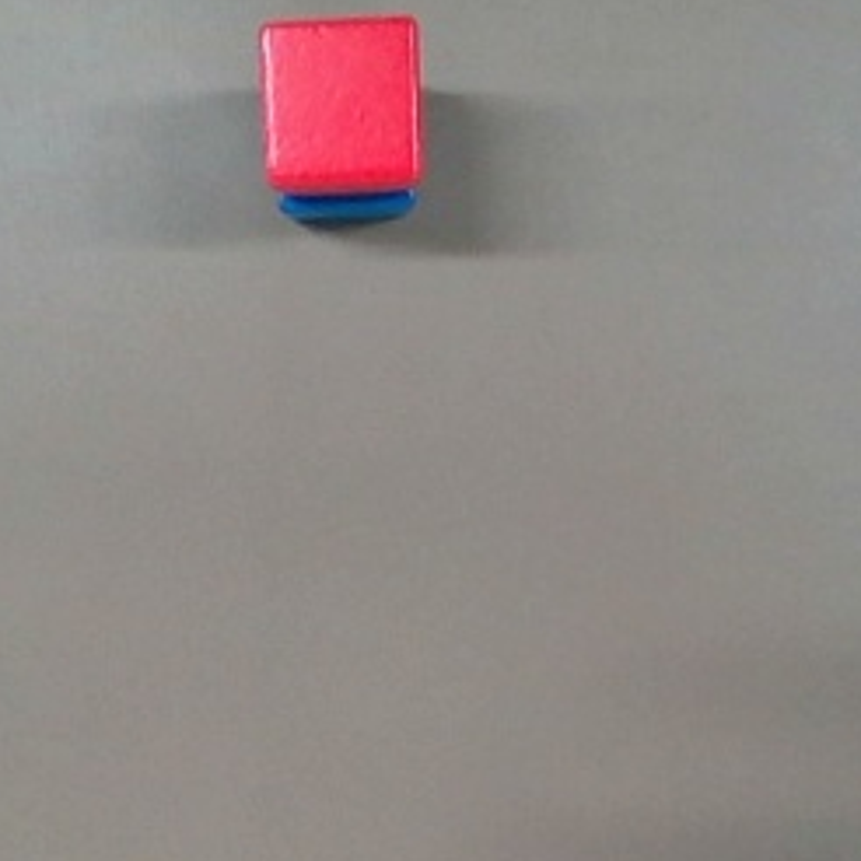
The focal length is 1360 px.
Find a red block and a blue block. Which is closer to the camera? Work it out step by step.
Red block: pixel (337, 71), depth ≈ 42.0 cm
Blue block: pixel (306, 208), depth ≈ 47.9 cm
Comparison: 42.0 < 47.9
Closer to the camera: red block
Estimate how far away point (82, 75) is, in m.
0.513
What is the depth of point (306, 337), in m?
0.532
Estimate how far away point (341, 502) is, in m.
0.546
